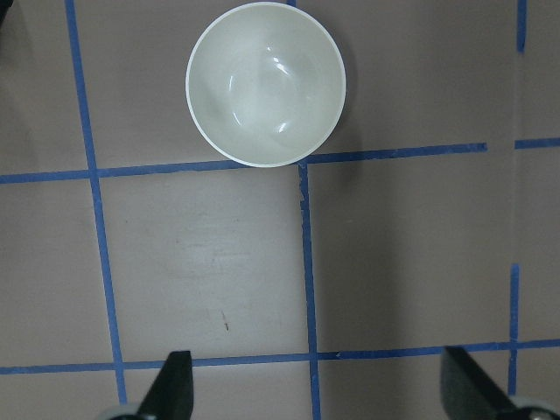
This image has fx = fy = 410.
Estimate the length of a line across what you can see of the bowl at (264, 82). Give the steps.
Real span: about 15.1 cm
Edges: (185, 84), (346, 84)
Span in pixels = 346 - 185 = 161 px
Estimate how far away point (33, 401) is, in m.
0.514
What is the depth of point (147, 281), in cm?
48.5
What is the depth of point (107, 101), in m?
0.455
